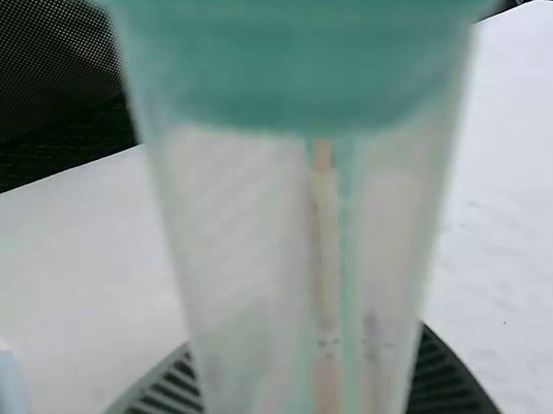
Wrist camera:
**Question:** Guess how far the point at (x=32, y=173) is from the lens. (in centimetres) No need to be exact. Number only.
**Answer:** 70

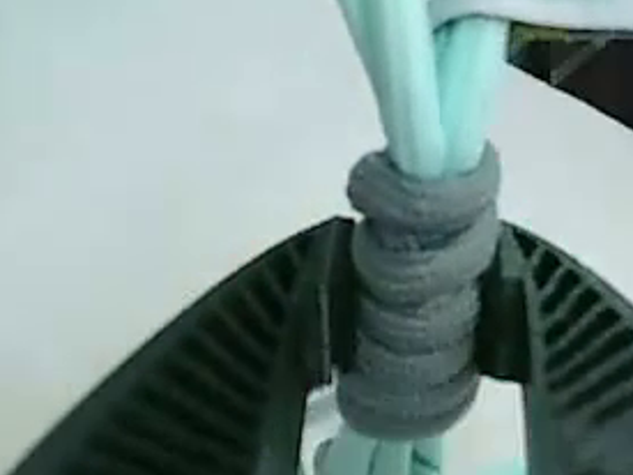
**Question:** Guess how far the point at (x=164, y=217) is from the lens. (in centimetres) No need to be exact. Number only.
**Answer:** 58

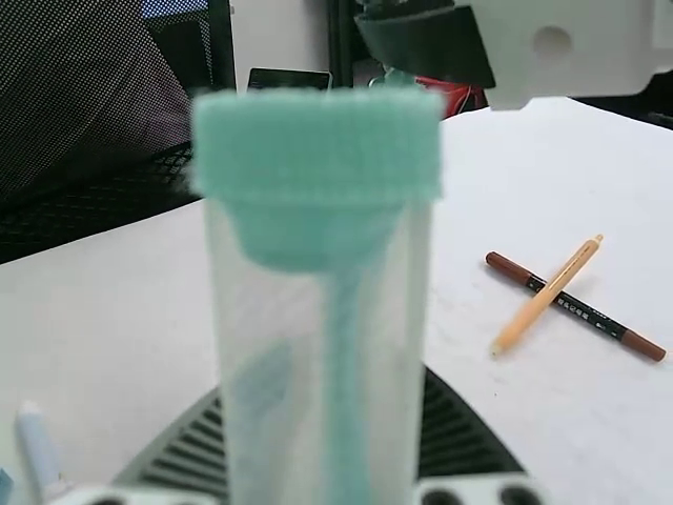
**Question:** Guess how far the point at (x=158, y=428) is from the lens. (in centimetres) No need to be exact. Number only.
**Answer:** 29

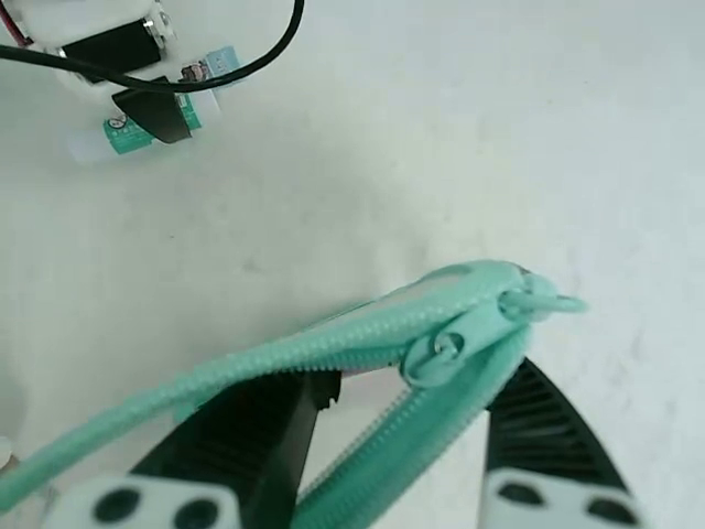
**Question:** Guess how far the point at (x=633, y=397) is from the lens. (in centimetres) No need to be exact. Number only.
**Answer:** 30

